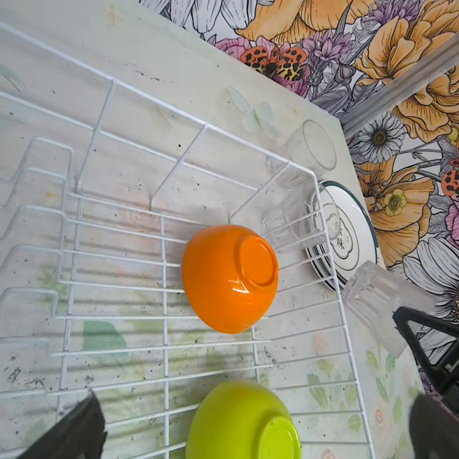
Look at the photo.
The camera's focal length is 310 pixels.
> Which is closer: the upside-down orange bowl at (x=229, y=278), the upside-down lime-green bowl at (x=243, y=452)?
upside-down lime-green bowl
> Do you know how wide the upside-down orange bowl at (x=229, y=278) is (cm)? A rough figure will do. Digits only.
10
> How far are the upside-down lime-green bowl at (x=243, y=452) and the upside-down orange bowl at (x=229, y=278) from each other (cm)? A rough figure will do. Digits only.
14
